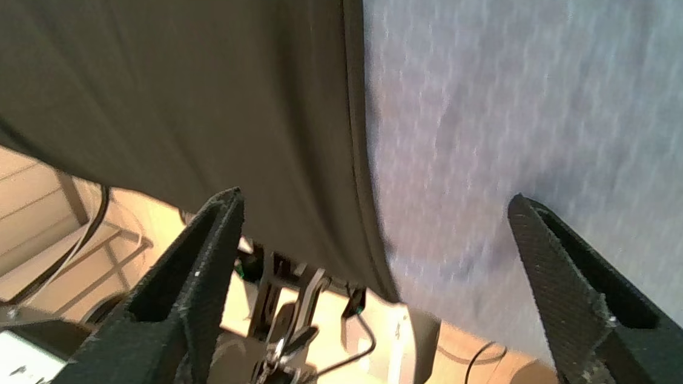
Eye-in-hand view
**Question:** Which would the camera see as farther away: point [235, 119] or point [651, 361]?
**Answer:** Point [235, 119]

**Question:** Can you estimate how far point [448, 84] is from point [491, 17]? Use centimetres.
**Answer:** About 2.3 centimeters

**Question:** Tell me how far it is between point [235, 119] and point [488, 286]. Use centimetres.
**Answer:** About 12.6 centimeters

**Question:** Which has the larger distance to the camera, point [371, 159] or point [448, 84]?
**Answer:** Point [371, 159]

